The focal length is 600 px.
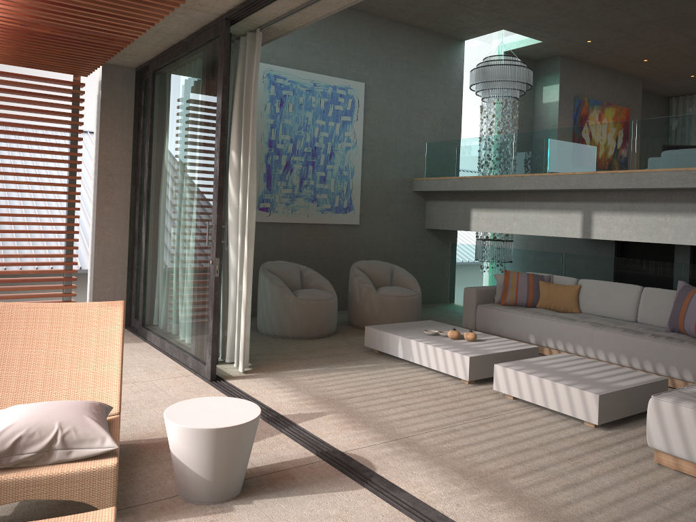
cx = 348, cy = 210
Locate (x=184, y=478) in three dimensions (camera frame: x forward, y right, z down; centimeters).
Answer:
(284, -77, 127)

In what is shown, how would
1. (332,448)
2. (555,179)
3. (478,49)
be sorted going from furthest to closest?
(478,49)
(555,179)
(332,448)

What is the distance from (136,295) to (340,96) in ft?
12.5

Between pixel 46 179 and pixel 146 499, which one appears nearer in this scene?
pixel 146 499

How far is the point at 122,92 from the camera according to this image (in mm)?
6781

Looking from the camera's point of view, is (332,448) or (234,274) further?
(234,274)

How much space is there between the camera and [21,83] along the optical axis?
20.5 feet

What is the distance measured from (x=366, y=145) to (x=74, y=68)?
407cm

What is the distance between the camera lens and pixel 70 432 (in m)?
2.63

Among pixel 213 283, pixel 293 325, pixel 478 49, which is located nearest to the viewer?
pixel 213 283

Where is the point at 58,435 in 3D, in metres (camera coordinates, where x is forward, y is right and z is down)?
(2.61, -1.26, 0.98)

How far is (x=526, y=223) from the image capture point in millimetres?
7854

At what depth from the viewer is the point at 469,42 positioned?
10.1 metres

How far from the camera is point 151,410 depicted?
413 cm

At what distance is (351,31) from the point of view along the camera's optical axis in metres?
8.57

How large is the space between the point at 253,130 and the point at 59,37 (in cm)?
177

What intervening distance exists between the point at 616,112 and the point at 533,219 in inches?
197

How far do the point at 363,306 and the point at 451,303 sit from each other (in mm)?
2856

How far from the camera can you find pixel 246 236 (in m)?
5.08

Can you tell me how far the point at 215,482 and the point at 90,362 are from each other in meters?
1.05

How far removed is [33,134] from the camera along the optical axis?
633 cm

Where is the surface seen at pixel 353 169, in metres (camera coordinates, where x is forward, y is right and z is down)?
(8.60, 0.08, -0.59)
